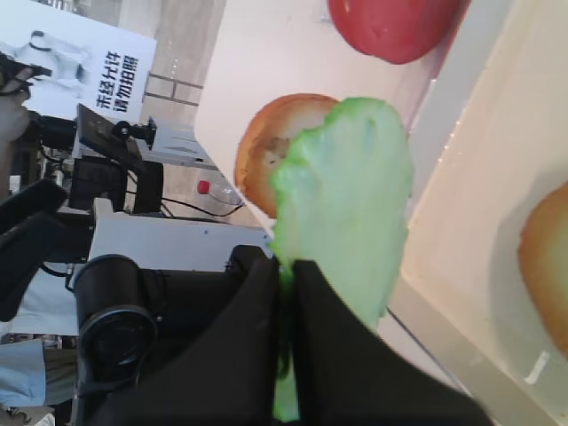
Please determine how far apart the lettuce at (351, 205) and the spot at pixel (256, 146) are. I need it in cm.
I get 15.7 cm.
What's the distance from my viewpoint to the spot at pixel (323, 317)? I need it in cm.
Approximately 8.5 cm.
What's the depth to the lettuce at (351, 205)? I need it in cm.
About 13.9 cm from the camera.
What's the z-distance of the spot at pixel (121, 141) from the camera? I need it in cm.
113.5 cm.
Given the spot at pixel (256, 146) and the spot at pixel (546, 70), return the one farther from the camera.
The spot at pixel (256, 146) is further.
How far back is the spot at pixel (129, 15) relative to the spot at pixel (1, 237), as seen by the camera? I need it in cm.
Something like 332.8 cm.
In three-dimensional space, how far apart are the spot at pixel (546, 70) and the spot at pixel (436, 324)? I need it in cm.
Around 15.1 cm.
